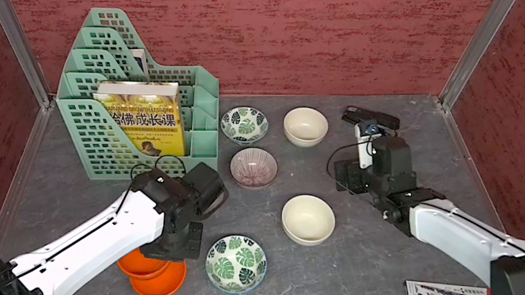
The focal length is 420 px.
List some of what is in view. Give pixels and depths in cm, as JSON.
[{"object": "yellow book", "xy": [150, 114], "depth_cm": 89.4}]
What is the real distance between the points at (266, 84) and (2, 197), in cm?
77.1
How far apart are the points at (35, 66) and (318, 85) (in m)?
0.80
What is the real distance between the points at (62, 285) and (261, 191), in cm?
63.2
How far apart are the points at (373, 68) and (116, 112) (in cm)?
72.9
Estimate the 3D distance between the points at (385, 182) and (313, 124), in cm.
43.1
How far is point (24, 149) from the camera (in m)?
1.17
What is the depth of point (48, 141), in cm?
113.0
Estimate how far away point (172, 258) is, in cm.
72.9
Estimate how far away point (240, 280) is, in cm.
88.1
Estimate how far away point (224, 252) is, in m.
0.90
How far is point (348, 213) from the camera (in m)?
0.99
